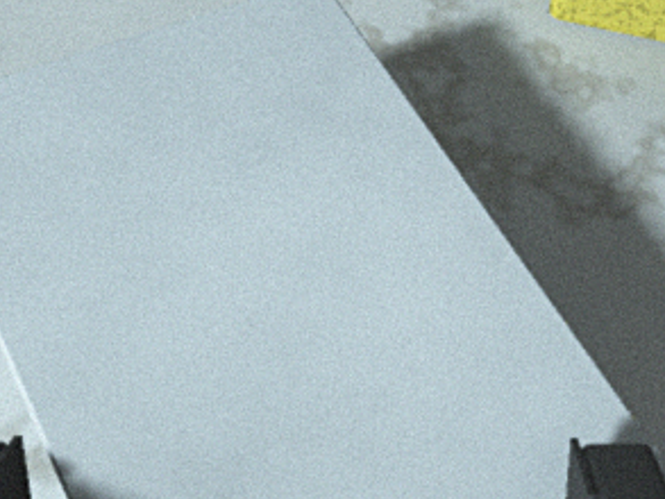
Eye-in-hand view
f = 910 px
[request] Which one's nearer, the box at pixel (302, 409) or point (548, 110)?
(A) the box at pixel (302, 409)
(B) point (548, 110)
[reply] A
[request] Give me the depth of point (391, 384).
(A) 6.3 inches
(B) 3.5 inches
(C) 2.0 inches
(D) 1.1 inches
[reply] A
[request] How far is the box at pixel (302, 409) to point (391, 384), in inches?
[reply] 0.6 inches
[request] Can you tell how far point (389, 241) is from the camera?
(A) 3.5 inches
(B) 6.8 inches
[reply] B
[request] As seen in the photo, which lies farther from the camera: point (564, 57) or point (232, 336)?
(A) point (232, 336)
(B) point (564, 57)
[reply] B
